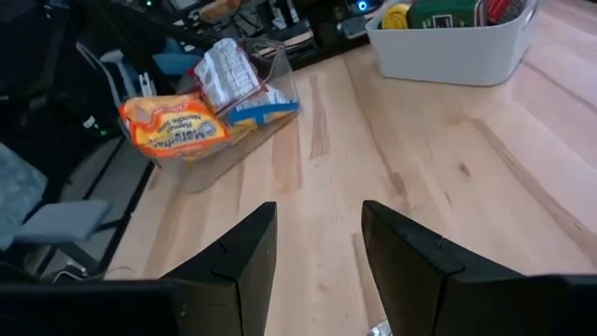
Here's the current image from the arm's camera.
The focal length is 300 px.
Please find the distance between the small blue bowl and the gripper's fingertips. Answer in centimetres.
Not in this picture.
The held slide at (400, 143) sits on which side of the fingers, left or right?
Not in this picture.
